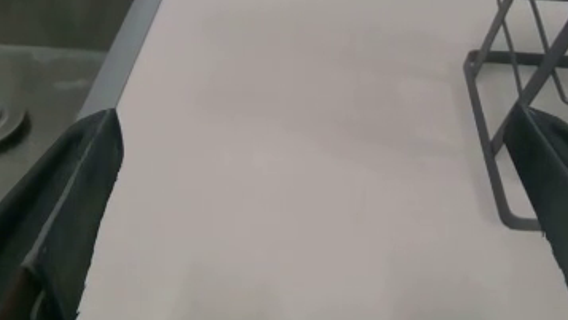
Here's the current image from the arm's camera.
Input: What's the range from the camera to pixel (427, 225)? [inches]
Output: 12.8 inches
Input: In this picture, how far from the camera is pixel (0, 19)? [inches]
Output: 25.7 inches
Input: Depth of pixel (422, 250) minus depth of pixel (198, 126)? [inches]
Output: -2.1 inches
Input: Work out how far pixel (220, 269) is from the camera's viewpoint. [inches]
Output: 11.9 inches
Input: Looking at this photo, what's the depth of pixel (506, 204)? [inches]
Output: 12.9 inches
